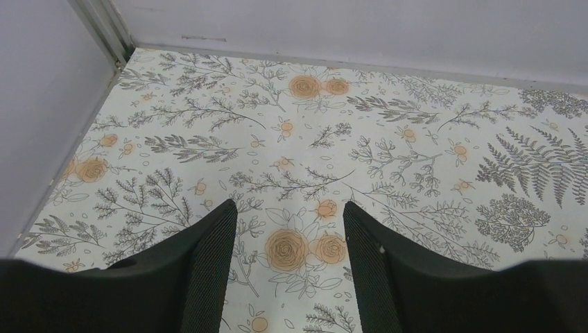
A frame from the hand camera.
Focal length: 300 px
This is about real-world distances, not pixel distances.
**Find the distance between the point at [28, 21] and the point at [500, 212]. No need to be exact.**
They're about 51 centimetres apart.

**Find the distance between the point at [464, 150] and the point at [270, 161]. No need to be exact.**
They're about 21 centimetres apart.

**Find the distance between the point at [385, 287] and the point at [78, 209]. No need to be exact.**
They're about 32 centimetres apart.

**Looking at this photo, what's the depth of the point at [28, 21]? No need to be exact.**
That's 30 centimetres.

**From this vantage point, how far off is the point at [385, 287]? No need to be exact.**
Roughly 9 centimetres.

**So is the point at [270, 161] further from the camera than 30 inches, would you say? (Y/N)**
N

